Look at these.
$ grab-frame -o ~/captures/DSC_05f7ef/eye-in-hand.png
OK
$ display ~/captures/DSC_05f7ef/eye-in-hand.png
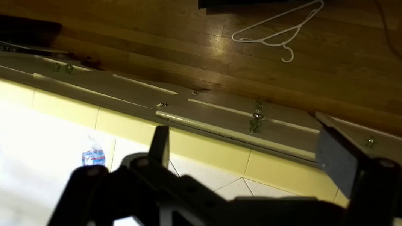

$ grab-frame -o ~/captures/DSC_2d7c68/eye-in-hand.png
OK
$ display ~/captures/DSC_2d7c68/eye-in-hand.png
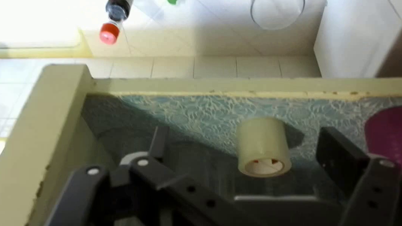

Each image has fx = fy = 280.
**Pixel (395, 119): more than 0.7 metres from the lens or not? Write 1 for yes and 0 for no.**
0

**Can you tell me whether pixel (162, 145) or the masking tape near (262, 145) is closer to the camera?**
pixel (162, 145)

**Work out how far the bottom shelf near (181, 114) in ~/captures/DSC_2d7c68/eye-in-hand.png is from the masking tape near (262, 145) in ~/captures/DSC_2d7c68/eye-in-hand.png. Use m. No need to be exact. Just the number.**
0.1

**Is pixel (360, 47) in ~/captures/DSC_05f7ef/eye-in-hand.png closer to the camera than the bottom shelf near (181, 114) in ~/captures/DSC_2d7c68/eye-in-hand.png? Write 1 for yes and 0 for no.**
0

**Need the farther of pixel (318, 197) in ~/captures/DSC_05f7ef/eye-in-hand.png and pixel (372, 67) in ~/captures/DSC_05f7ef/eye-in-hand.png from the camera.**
pixel (372, 67) in ~/captures/DSC_05f7ef/eye-in-hand.png

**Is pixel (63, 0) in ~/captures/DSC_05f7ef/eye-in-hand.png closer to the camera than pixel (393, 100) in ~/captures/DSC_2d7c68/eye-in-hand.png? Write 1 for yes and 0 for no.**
0

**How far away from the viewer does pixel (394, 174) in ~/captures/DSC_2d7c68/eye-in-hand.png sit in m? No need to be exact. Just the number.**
0.1

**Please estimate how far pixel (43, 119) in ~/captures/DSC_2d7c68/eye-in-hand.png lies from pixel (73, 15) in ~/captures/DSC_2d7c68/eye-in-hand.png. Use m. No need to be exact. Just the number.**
0.5

